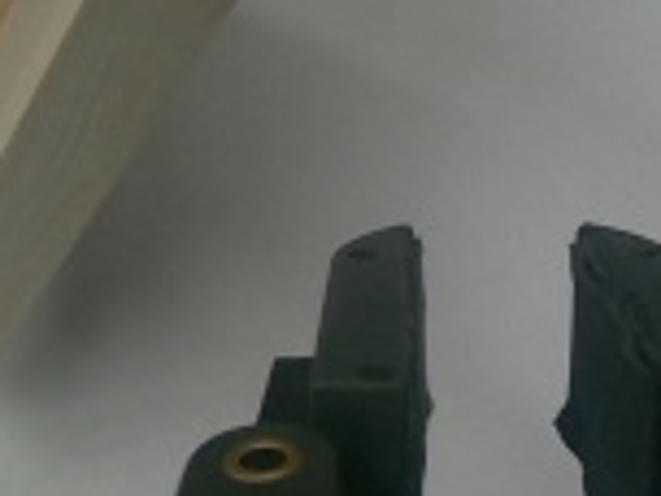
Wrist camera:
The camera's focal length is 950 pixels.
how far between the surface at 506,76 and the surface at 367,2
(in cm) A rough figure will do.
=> 5
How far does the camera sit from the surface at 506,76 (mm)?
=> 267
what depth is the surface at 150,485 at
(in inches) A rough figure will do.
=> 8
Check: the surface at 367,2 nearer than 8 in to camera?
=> No
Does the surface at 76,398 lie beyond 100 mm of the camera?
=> Yes
